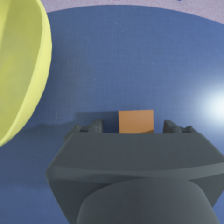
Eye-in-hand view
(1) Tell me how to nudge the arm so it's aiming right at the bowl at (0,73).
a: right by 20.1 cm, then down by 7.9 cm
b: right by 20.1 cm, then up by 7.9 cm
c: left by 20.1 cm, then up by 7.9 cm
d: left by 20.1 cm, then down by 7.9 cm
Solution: c
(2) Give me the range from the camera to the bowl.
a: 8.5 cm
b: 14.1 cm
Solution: b
